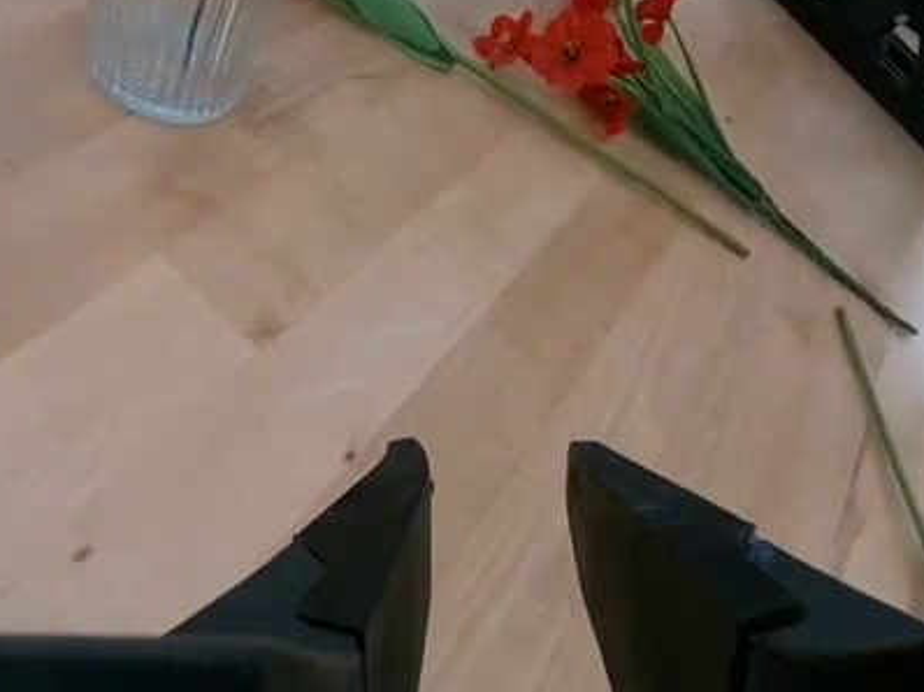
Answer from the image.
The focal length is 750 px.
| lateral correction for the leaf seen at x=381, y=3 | Left. |
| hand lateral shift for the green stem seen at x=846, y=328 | 0.222 m to the right. |
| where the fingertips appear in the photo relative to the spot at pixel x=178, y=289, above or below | Below. |
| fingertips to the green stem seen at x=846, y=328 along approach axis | 0.300 m. |
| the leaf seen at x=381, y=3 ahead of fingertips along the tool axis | 0.272 m. |
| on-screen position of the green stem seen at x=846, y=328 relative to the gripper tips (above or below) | Above. |
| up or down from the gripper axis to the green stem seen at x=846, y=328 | Down. |
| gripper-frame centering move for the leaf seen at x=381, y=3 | 0.031 m to the left, 0.090 m up. |
